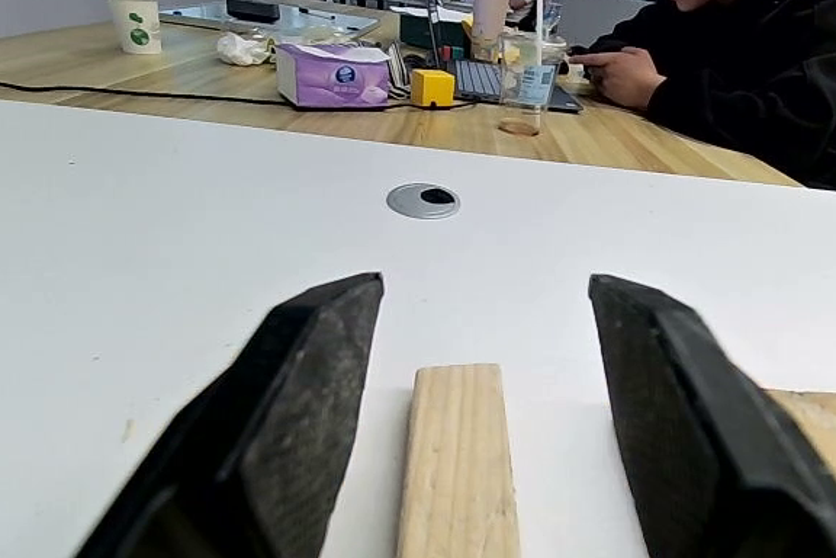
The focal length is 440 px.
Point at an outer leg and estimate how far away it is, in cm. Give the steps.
Pixel: (459, 458)
Edge pixels: (405, 461), (511, 461)
Span in the image = 511 − 405 = 106 px
True span ≈ 3.5 cm
Depth = focal length × true span ÷ span in the image = 440 × 3.5 ÷ 106 = 14.5 cm
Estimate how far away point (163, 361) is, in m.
0.195
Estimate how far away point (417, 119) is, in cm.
58.6
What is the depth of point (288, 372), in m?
0.061
